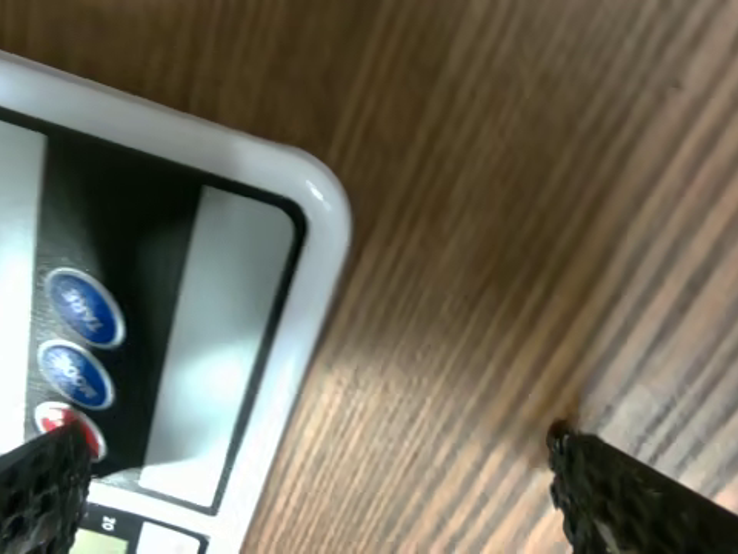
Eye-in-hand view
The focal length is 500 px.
Q: how about the surface at (317, 65), is it farther than 0.054 metres from the camera
A: Yes.
Q: How much distance lies between the surface at (134, 414) and the surface at (62, 293), point to point? In metres, please.
A: Approx. 0.026 metres.
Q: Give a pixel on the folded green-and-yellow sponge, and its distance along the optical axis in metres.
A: This photo doesn't show any folded green-and-yellow sponge.
Q: At which pixel can you see a scale, and how far away, in metres?
A: (243, 254), 0.076 metres
